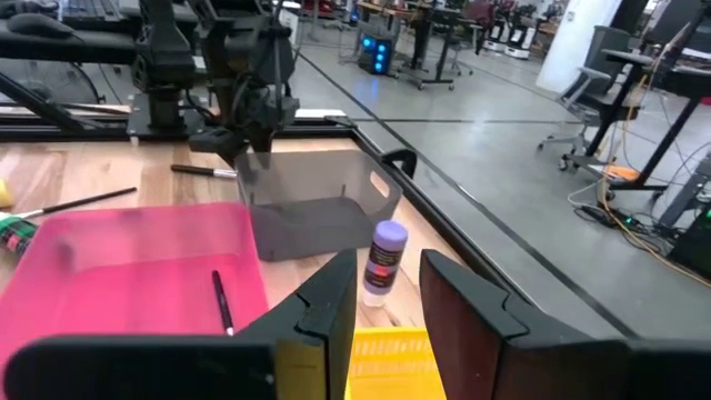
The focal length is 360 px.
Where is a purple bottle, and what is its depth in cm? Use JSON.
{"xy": [391, 232], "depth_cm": 35.5}
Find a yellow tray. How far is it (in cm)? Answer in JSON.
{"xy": [393, 372], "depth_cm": 32.5}
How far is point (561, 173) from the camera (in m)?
3.19
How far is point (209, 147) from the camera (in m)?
0.46
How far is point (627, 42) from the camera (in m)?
3.06
